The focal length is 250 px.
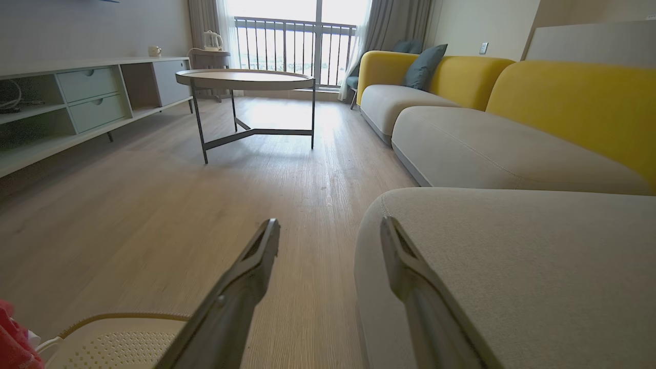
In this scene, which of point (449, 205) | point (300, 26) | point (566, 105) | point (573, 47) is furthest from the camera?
point (300, 26)

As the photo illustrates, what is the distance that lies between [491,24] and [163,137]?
2705 mm

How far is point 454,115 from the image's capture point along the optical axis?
1.24 m

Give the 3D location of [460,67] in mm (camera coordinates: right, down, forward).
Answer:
(985, -853, 1856)

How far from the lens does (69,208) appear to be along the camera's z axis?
3.306 feet

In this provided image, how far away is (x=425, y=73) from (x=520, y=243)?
227.5 centimetres

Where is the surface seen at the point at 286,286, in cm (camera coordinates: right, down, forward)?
(-11.6, 29.3, 71.7)

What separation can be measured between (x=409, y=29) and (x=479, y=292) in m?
3.72

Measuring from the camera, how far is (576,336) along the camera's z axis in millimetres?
224

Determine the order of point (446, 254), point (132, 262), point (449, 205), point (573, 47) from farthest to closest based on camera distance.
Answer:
point (573, 47), point (132, 262), point (449, 205), point (446, 254)

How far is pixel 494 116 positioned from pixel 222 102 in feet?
9.27

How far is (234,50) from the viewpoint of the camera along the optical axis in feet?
11.05

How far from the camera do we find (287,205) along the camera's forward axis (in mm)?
1095

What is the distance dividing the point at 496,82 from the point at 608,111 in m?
0.74

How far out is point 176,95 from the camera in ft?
6.81

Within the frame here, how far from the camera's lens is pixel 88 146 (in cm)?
162.1

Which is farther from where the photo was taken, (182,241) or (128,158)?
(128,158)

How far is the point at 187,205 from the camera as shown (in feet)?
3.50

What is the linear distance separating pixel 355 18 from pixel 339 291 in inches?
146.36

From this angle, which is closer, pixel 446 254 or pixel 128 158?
pixel 446 254

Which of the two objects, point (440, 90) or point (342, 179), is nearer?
point (342, 179)

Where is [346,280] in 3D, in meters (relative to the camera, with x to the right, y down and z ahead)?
(0.055, 0.284, 0.741)

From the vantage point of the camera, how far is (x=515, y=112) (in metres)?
1.35
